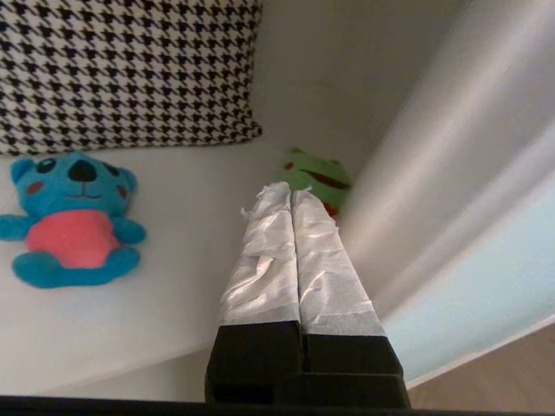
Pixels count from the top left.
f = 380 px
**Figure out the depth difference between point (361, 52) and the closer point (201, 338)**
roughly 337 millimetres

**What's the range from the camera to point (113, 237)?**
roughly 452 millimetres

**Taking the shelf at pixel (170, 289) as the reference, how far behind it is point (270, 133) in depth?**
roughly 284 millimetres

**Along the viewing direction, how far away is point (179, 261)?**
roughly 472 millimetres

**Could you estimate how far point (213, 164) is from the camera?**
roughly 612 millimetres

